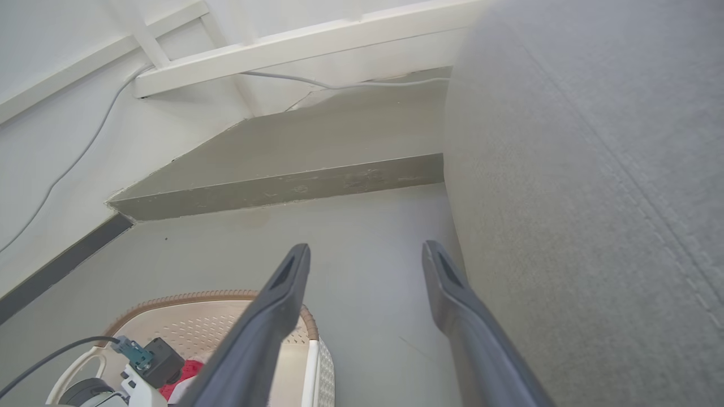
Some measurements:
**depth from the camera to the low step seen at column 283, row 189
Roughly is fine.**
approximately 61 cm

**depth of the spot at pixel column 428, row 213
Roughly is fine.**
approximately 55 cm

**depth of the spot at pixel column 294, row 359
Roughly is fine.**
approximately 42 cm

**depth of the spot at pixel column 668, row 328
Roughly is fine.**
approximately 9 cm

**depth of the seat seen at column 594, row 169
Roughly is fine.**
approximately 13 cm

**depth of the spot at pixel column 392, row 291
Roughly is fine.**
approximately 46 cm

